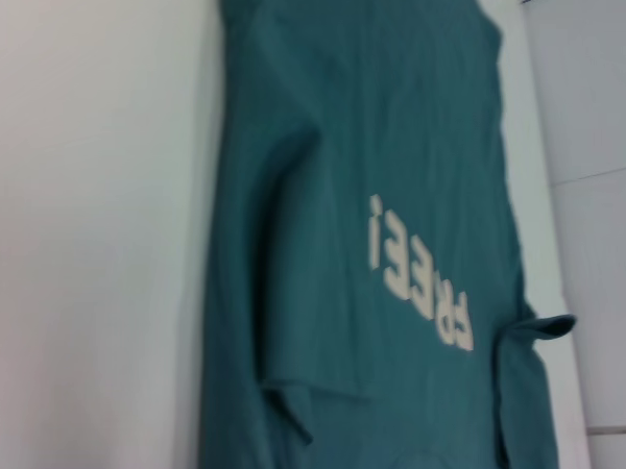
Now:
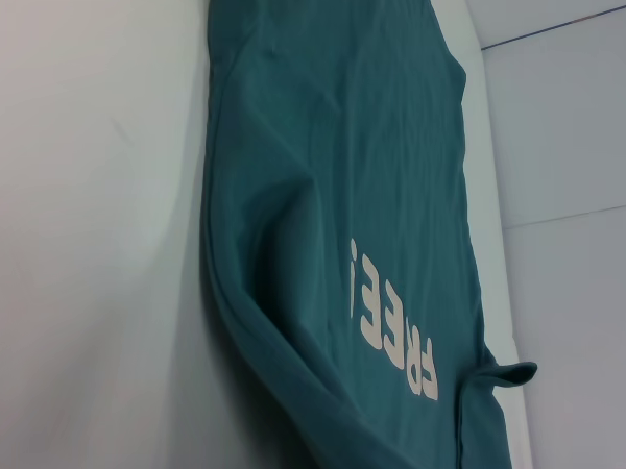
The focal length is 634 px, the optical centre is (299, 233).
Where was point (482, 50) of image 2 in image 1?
[523, 3]
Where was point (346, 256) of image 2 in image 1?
[367, 211]
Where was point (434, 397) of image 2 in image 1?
[469, 348]
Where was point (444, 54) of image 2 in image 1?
[478, 13]
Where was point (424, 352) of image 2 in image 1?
[457, 305]
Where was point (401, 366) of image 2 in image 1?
[430, 316]
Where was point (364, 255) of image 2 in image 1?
[389, 212]
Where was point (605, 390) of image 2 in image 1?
out of view
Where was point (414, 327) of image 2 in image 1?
[446, 281]
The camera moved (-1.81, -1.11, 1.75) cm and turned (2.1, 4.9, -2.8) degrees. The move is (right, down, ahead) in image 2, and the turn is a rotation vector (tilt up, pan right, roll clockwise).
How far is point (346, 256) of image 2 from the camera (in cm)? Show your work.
In image 1: (367, 211)
Lens distortion: small
With the camera's turn undone = (367, 211) rotated by (-2.1, -4.9, 2.8) degrees = (313, 236)
Shift in x = 313 - 346 = -33 px
Pixels from centre = 313 - 299 = 14 px
Depth = (focal length · move right - pixels from centre · move ahead) / shift = (634 · (-1.81) - 14 · 1.75) / (-33) = (-1147.54 - 24.5) / (-33) = -1172.04 / (-33) = 35.5 cm
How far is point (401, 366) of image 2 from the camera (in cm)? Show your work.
In image 1: (430, 316)
Lens distortion: small
With the camera's turn undone = (430, 316) rotated by (-2.1, -4.9, 2.8) degrees = (370, 343)
Shift in x = 370 - 401 = -31 px
Pixels from centre = 370 - 299 = 71 px
Depth = (focal length · move right - pixels from centre · move ahead) / shift = (634 · (-1.81) - 71 · 1.75) / (-31) = (-1147.54 - 124.25) / (-31) = -1271.79 / (-31) = 41.0 cm
